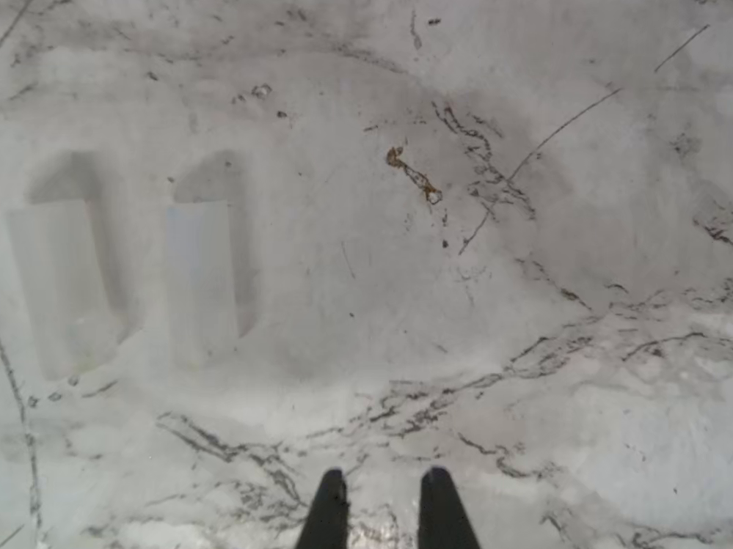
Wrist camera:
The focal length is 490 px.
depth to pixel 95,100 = 117 millimetres
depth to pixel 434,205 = 134 millimetres
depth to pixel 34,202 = 118 millimetres
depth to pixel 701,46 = 141 millimetres
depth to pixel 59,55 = 114 millimetres
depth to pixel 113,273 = 123 millimetres
